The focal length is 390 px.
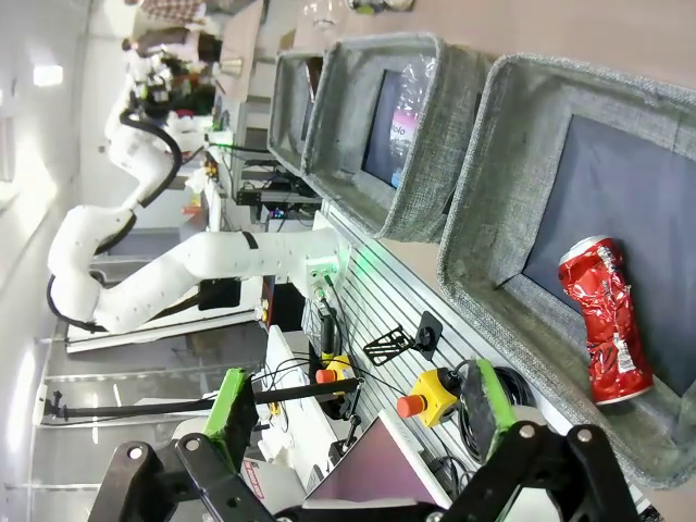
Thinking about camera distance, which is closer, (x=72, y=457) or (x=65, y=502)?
(x=65, y=502)

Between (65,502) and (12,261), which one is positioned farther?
(12,261)

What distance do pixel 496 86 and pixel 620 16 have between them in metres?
0.15

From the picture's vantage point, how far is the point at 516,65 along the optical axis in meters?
0.27

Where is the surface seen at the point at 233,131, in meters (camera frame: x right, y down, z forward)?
(-0.674, -0.804, 2.155)

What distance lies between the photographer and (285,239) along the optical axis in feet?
3.26

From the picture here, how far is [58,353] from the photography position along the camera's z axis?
9.613ft

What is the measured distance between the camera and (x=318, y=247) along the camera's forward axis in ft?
3.29

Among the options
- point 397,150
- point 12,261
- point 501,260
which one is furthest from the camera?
point 12,261

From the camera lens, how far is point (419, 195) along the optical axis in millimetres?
378

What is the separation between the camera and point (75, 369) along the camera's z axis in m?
2.89

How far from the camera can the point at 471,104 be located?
1.160 ft

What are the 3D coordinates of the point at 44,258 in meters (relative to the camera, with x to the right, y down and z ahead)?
(-3.227, -0.108, 3.316)

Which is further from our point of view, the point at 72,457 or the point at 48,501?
the point at 72,457

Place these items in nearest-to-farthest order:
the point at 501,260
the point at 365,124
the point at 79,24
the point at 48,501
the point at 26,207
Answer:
the point at 501,260 < the point at 365,124 < the point at 48,501 < the point at 26,207 < the point at 79,24

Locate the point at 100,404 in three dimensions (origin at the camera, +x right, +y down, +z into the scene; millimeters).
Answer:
(-2090, 1143, 2742)

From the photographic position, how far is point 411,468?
679mm

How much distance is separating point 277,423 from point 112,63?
15.363 ft

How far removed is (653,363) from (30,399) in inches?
146.98

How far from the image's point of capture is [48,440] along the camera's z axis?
2.18 metres

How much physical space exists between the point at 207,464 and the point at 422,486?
68.6 centimetres

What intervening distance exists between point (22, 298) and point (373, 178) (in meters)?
3.74

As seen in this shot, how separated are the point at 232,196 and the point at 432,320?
6.461 feet
